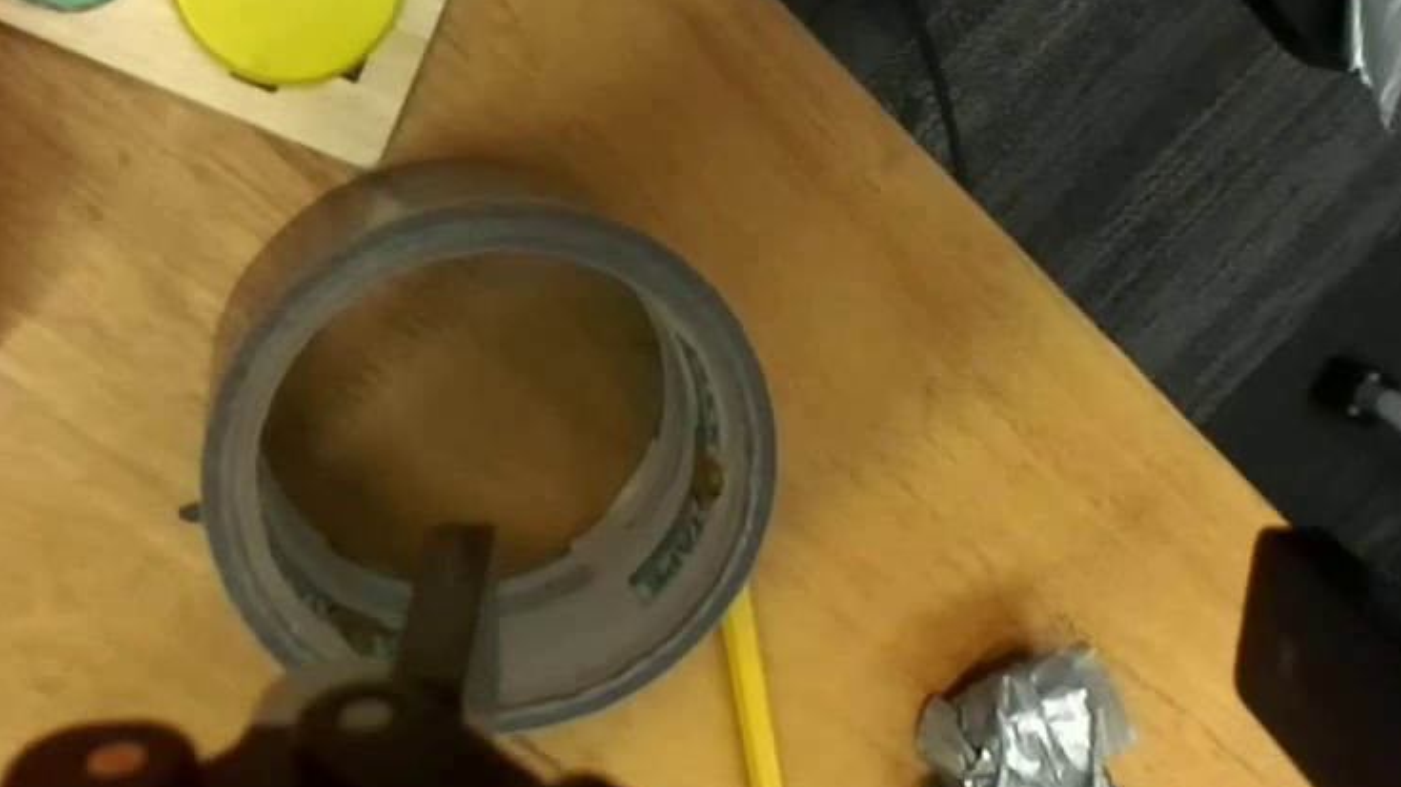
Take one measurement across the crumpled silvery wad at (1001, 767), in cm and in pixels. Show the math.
Actual size ≈ 4.0 cm
Opposite edges: (930, 777), (1120, 753)
Size in pixels = √((1120 − 930)² + (777 − 753)²) = 192 px
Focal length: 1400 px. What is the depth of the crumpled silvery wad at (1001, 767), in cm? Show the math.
Distance = focal length × actual size / size in pixels = 1400 × 4.0 / 192 = 29.2 cm
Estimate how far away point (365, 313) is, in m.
0.26
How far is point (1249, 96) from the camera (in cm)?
130.7
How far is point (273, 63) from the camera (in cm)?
22.1
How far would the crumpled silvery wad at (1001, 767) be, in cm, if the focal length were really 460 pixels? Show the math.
Distance = focal length × actual size / size in pixels = 460 × 4.0 / 192 = 9.6 cm
